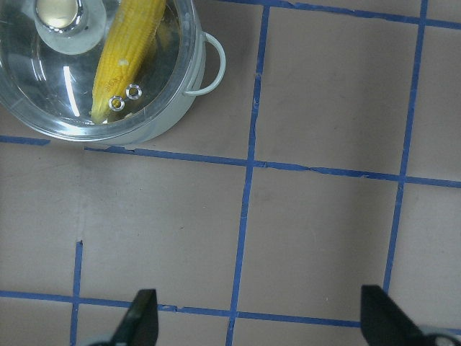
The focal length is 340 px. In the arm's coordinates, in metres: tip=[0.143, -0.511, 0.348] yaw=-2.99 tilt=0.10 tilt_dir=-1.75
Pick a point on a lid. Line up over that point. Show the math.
Lid: pixel (65, 70)
Spot straight below the gripper: (233, 207)
Gap right in the image ≈ -0.209 m
Gap up in the image ≈ 0.188 m
Image right, in the arm's axes = (cos(yaw), sin(yaw)) = (cos(-2.99), sin(-2.99)) = (-0.989, -0.151)
Image up, in the arm's axes = (-sin(yaw), cos(yaw)) = (0.151, -0.989)
Move = gap right * image right + gap up * image up = -0.209 * (-0.989, -0.151) + 0.188 * (0.151, -0.989) = (0.235, -0.154) m
Target = tip + move = (0.143, -0.511) + (0.235, -0.154) = (0.378, -0.665) m
Distance to move = sqrt(0.235^2 + (-0.154)^2) = 0.281 m
Lined up already (within 0.02 m)? 0.281 >= 0.02, so no
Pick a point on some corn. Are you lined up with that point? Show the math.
Corn: pixel (138, 17)
Spot straight below the gripper: (233, 207)
Gap right in the image ≈ -0.109 m
Gap up in the image ≈ 0.239 m
Image right, in the arm's axes = (cos(yaw), sin(yaw)) = (cos(-2.99), sin(-2.99)) = (-0.989, -0.151)
Image up, in the arm's axes = (-sin(yaw), cos(yaw)) = (0.151, -0.989)
Move = gap right * image right + gap up * image up = -0.109 * (-0.989, -0.151) + 0.239 * (0.151, -0.989) = (0.144, -0.220) m
Target = tip + move = (0.143, -0.511) + (0.144, -0.220) = (0.287, -0.731) m
Distance to move = sqrt(0.144^2 + (-0.220)^2) = 0.263 m
Lined up (within 0.02 m)? 0.263 >= 0.02, so no
